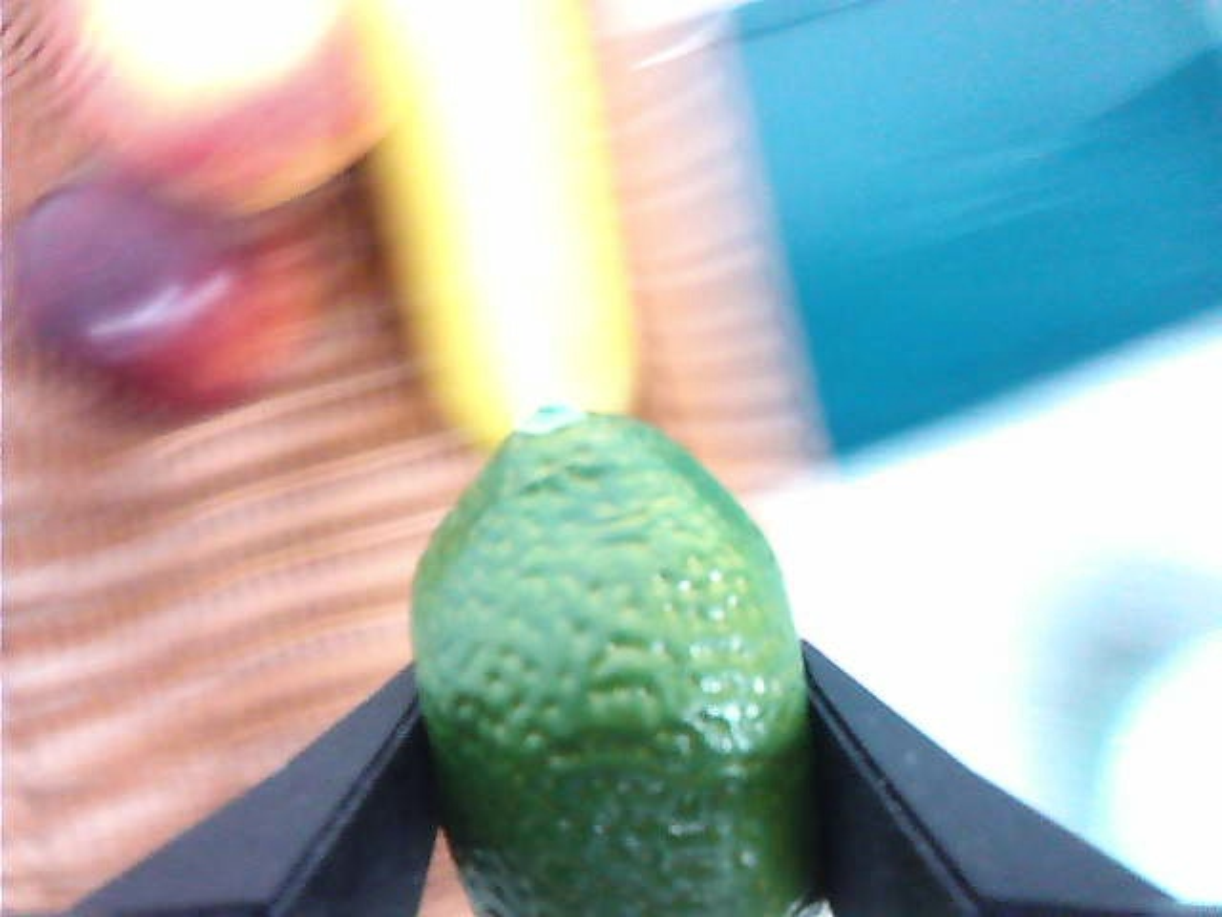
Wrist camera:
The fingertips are 5.7 inches off the table.
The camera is 10.5 inches above the table.
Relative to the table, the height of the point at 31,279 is 1.3 inches.
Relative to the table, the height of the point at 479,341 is 1.3 inches.
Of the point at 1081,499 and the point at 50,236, the point at 50,236 is higher.
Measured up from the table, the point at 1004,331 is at 0.0 inches.
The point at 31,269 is 1.3 inches above the table.
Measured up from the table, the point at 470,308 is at 1.3 inches.
